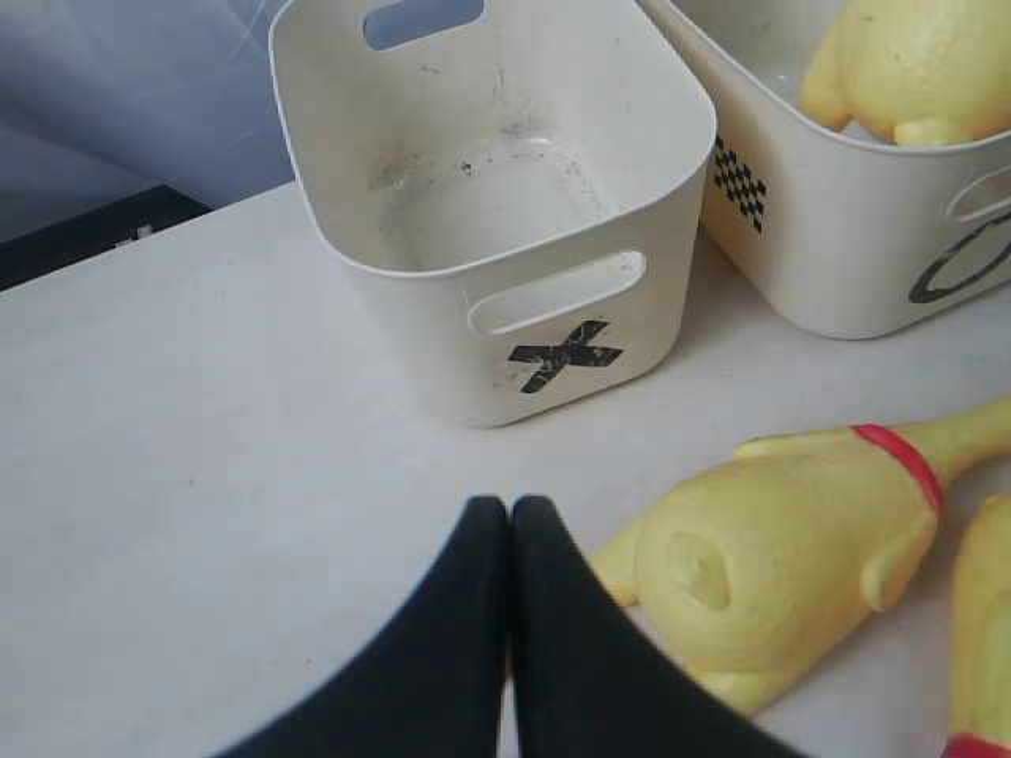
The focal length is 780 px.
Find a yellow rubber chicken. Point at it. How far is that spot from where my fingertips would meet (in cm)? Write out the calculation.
Where the fingertips would meet: at (514, 553), depth ≈ 12.0 cm
Yellow rubber chicken: at (760, 561), depth ≈ 28.7 cm
Forward = object depth - fingertip depth = 28.7 - 12.0 = 16.7 cm
Right of the fingertips ≈ 9.2 cm
Down from the fingertips ≈ 4.7 cm
Straight-line distance = √(forward² + right² + down²) = √(16.7² + 9.2² + 4.7²) = 19.6 cm
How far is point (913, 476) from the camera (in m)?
0.320
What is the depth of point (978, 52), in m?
0.309
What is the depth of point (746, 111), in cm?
36.5
